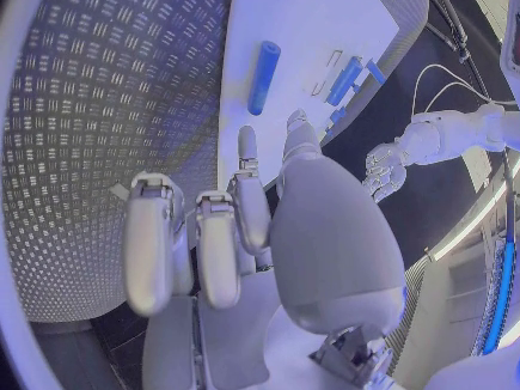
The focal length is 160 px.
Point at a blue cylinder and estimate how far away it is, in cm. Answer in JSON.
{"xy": [269, 54], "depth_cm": 9.5}
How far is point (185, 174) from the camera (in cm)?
15.3
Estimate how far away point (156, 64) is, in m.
0.063
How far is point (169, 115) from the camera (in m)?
0.094
